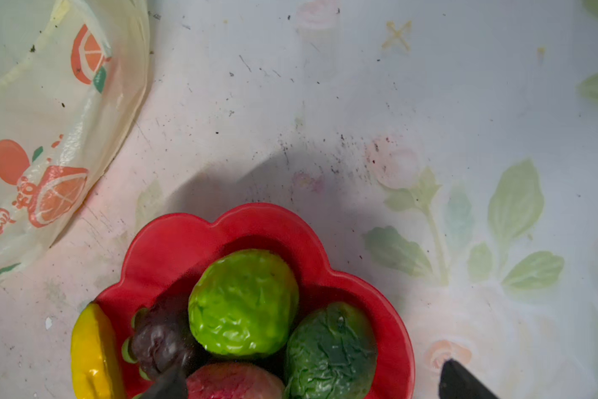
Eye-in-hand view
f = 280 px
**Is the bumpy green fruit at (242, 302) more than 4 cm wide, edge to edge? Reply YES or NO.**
YES

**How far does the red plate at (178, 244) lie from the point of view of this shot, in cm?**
Looks like 22 cm.

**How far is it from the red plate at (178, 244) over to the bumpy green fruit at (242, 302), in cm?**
~8 cm

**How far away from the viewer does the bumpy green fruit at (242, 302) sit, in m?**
It's roughly 0.17 m from the lens.

